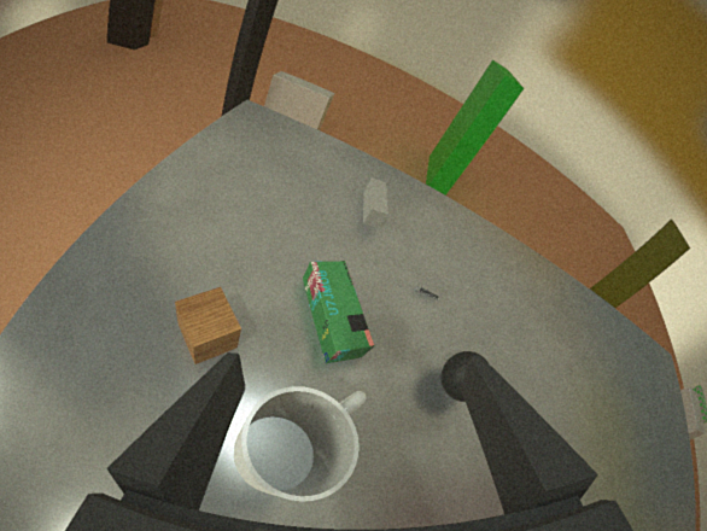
Find the depth of the ball @ <456, 374>. [cm] Format: JSON

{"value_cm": 31.4}

Find the depth of the block @ <208, 325>. [cm] Format: JSON

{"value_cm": 24.6}

Find the depth of the point at <380, 210>. [cm] Format: JSON

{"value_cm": 44.1}

Find the depth of the mug @ <298, 443>. [cm] Format: JSON

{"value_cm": 25.4}

Find the depth of the box @ <337, 311>. [cm] Format: JSON

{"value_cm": 31.6}

Find the depth of the bolt @ <425, 291>. [cm] Format: JSON

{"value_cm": 41.7}

Which of the point at <56, 214> and the point at <311, 478> is at the greater distance from the camera? Format: JSON

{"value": "point at <56, 214>"}

the depth at the point at <105, 346>, in cm? Format: JSON

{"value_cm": 23.2}

